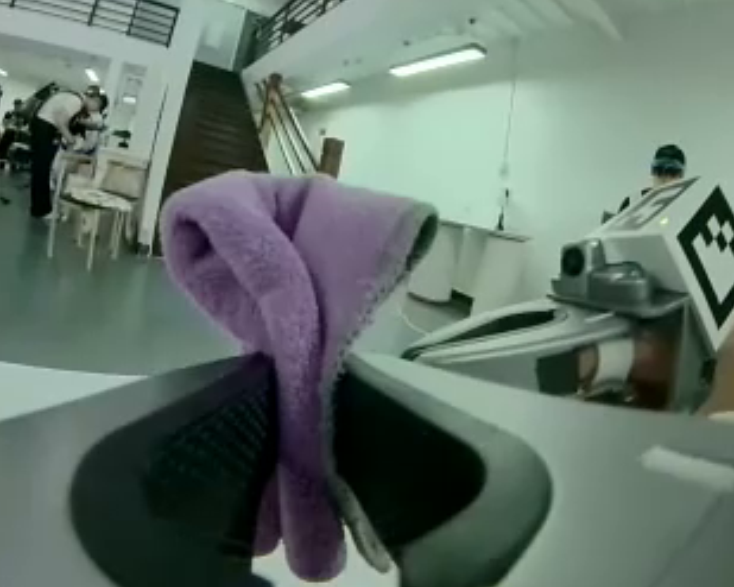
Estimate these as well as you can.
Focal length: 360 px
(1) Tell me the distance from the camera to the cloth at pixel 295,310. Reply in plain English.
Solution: The image puts the cloth at pixel 295,310 at a depth of 10 centimetres.
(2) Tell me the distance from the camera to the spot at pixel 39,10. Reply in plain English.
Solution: The image puts the spot at pixel 39,10 at a depth of 259 centimetres.
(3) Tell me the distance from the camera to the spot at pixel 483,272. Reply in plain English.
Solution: The image puts the spot at pixel 483,272 at a depth of 292 centimetres.
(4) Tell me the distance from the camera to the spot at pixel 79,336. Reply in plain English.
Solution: The image puts the spot at pixel 79,336 at a depth of 128 centimetres.
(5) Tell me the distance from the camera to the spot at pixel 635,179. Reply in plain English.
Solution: The image puts the spot at pixel 635,179 at a depth of 236 centimetres.
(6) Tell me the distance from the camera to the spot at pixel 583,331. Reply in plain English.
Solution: The image puts the spot at pixel 583,331 at a depth of 18 centimetres.
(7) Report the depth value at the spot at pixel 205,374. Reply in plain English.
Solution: The camera depth at the spot at pixel 205,374 is 9 centimetres.
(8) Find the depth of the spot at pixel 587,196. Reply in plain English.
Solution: The distance from the camera to the spot at pixel 587,196 is 263 centimetres.
